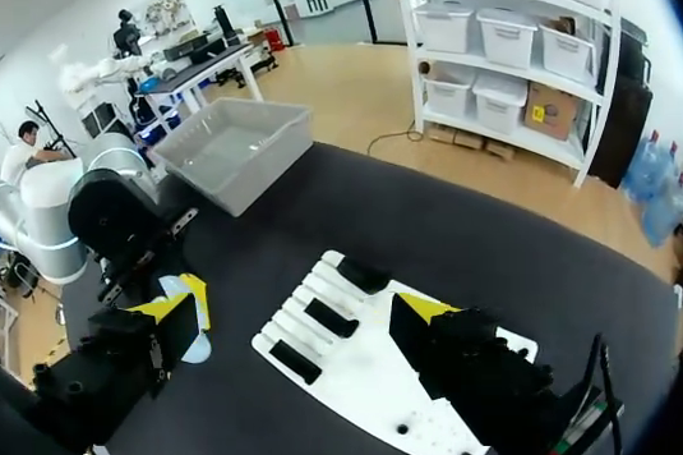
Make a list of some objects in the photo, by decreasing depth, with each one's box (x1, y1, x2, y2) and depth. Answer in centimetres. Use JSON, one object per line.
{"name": "cardboard box", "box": [426, 124, 456, 144], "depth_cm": 153.2}
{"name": "cardboard box", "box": [453, 130, 484, 150], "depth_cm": 141.5}
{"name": "white storage bin", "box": [426, 63, 475, 118], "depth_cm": 129.7}
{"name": "cardboard box", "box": [485, 141, 514, 161], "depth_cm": 123.7}
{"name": "white storage bin", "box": [474, 72, 527, 134], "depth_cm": 103.7}
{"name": "white storage bin", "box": [415, 4, 474, 54], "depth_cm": 99.1}
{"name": "gray plastic bin", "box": [153, 98, 313, 217], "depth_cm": 61.3}

